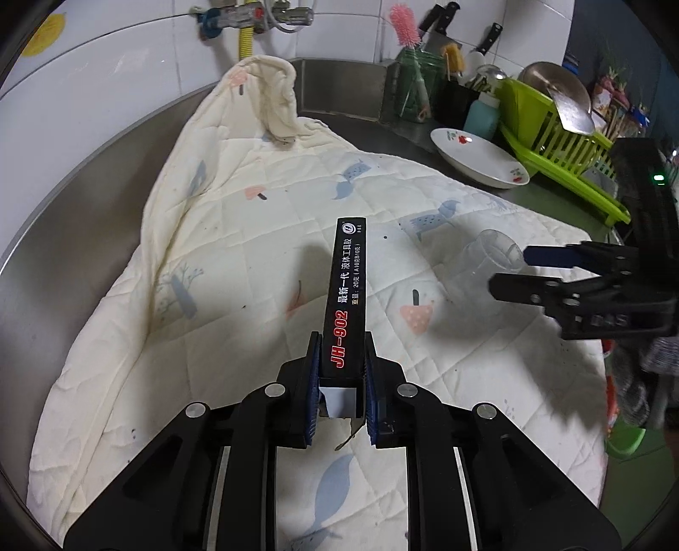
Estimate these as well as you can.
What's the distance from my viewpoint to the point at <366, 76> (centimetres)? around 39.3 centimetres
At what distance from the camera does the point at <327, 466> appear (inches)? around 4.9 inches
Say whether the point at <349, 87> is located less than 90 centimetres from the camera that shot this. yes
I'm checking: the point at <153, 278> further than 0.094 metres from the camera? yes
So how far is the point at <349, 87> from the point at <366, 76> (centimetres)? around 4.2 centimetres
